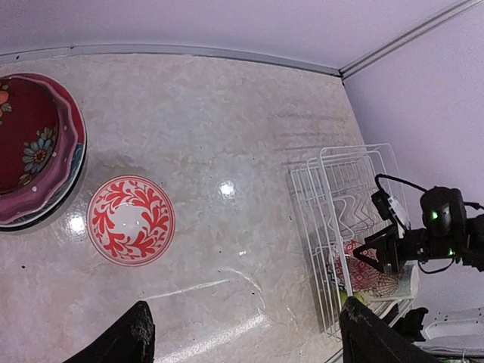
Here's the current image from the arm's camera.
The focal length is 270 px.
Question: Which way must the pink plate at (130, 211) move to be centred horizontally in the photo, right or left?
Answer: Right.

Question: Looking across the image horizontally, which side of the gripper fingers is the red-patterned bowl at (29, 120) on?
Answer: Left.

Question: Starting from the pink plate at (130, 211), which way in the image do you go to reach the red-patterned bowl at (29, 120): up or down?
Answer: Up.

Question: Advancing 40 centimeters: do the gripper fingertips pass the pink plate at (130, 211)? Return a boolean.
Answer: True

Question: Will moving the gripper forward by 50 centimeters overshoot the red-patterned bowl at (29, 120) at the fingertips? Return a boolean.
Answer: True

